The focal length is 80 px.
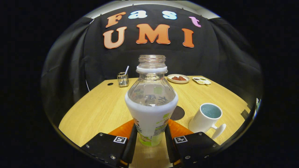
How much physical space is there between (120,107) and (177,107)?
0.243 m

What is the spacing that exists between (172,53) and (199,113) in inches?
27.42

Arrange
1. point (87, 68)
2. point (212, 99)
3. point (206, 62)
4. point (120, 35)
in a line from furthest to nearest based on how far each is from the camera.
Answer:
point (206, 62)
point (87, 68)
point (120, 35)
point (212, 99)

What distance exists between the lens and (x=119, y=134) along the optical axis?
0.081 metres

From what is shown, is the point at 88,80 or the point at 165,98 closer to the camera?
the point at 165,98

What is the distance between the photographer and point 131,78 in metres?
0.667

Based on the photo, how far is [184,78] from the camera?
589 mm

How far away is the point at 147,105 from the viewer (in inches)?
2.71

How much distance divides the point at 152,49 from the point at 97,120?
73.4cm

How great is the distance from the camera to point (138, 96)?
0.245 ft

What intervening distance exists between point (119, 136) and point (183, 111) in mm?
273

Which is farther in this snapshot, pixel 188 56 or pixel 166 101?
pixel 188 56

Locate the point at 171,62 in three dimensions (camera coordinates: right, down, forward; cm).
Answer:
(20.5, -28.0, 72.0)

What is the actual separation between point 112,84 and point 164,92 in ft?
1.902

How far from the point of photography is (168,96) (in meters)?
0.076

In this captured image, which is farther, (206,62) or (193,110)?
(206,62)

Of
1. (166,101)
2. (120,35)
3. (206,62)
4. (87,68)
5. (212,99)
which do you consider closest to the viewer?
(166,101)

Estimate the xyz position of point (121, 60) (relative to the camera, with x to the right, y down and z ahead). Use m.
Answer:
(-0.285, -0.290, 0.665)

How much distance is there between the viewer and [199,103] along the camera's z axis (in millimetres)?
310

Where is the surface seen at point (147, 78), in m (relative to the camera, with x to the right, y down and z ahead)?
(-0.004, -0.011, 0.077)

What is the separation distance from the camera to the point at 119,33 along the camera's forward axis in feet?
1.720

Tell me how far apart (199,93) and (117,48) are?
0.808 metres

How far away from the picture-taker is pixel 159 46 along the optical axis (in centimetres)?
63.5
